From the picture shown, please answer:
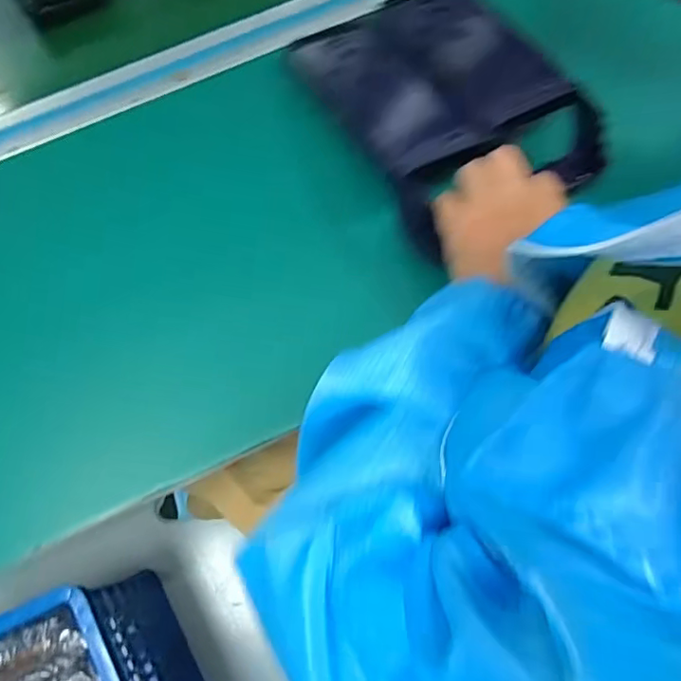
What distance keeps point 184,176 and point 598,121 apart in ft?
1.03

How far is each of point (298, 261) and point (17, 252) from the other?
0.752ft

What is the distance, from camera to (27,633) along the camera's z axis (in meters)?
0.68

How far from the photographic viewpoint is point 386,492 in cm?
29.5

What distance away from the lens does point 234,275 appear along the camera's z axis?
47.2cm

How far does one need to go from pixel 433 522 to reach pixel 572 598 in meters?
0.13

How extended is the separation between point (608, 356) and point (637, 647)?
94 millimetres

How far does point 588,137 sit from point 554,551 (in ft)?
1.19

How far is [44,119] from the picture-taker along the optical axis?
45.0 cm

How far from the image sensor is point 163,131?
462 mm

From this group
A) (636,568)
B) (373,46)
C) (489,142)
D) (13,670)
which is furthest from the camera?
(13,670)

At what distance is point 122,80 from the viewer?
1.542 feet

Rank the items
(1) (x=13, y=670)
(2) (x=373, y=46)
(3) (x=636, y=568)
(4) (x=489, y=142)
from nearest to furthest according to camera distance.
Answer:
(3) (x=636, y=568), (4) (x=489, y=142), (2) (x=373, y=46), (1) (x=13, y=670)

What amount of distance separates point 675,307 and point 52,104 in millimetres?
464

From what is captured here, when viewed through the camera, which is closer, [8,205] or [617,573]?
[617,573]

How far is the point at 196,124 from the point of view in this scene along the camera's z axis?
0.46m

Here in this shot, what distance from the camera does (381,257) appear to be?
0.43 meters

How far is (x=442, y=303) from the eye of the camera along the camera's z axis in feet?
1.12

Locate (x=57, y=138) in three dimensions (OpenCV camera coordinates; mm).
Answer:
(-234, -163, 449)

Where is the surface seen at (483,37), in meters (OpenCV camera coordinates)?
(0.109, -0.239, 0.483)

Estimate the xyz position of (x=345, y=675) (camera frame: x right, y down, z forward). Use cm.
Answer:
(0.1, 14.3, 22.4)

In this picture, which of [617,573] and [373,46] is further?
[373,46]
